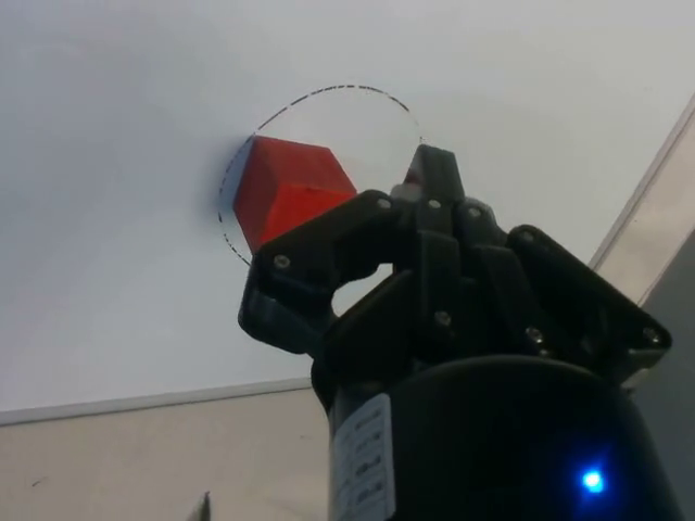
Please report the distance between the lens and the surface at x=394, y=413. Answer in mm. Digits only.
111
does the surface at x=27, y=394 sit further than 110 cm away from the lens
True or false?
false
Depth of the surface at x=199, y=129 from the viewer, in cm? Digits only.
37.0
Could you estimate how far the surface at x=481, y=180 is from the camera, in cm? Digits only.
47.8
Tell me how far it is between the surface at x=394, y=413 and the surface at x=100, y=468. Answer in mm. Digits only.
501
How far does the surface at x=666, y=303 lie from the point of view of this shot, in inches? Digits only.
26.2
